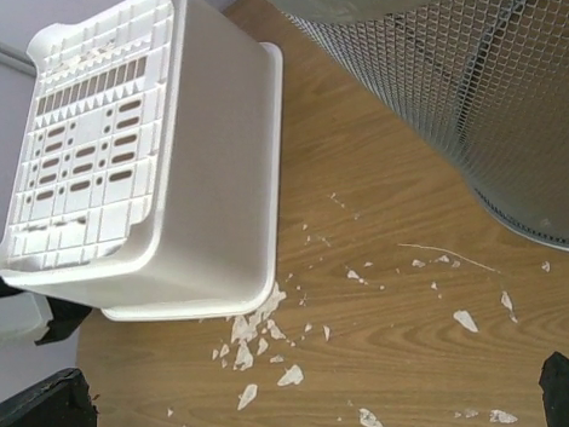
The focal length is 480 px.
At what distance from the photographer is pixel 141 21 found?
49.9 centimetres

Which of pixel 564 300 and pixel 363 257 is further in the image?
pixel 363 257

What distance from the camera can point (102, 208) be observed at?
0.45 m

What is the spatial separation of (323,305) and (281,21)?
1.227 ft

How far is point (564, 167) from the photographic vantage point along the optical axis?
203 millimetres

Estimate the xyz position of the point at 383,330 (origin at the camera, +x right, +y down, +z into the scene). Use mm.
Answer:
(83, 99, 393)

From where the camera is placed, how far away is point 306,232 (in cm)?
48.5

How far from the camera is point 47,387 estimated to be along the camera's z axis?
87mm

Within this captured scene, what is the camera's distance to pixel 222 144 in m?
0.48

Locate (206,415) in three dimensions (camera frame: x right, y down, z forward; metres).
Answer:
(-0.086, 0.225, 0.525)

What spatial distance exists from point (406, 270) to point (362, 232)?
0.198ft

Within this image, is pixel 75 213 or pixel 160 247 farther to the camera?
pixel 75 213

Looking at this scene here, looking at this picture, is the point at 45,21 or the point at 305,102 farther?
the point at 45,21

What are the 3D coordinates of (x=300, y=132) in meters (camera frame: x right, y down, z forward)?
(0.019, -0.090, 0.532)

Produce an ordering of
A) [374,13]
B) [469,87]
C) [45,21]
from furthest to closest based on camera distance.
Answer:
[45,21], [469,87], [374,13]

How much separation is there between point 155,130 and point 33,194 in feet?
0.59

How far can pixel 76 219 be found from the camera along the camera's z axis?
1.530 ft

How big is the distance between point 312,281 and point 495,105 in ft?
1.05

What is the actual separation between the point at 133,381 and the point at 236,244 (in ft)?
1.01

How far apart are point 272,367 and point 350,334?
10.2cm

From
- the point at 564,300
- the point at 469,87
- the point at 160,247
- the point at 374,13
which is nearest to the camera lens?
the point at 374,13

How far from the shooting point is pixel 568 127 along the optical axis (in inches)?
6.80

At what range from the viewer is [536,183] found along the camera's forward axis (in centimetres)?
22.4
